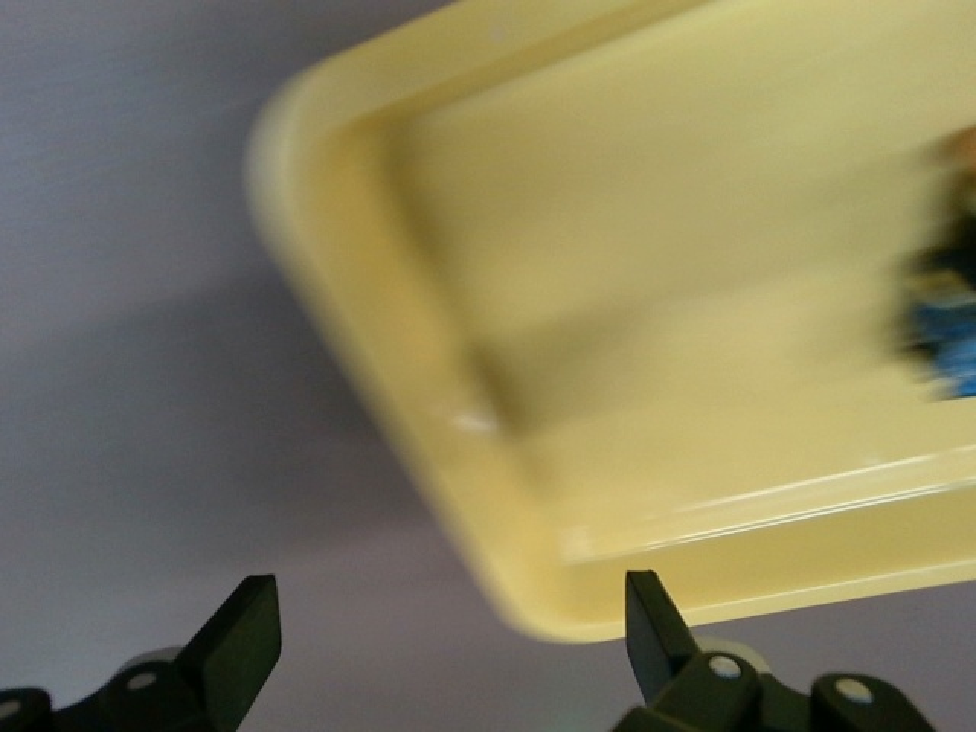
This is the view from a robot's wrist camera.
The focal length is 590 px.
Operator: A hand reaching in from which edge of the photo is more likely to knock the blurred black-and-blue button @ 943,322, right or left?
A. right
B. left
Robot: A
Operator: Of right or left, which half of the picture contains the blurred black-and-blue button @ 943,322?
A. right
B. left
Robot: A
